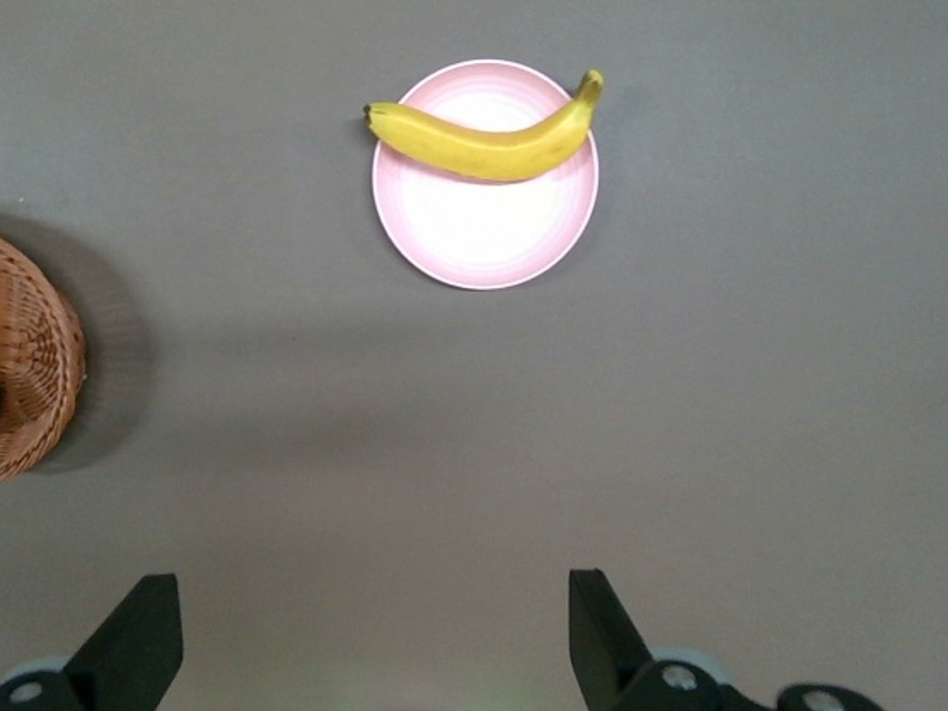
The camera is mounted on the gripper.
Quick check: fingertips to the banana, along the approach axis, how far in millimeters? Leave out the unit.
407
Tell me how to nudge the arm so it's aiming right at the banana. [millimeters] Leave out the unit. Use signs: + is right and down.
+35, -178
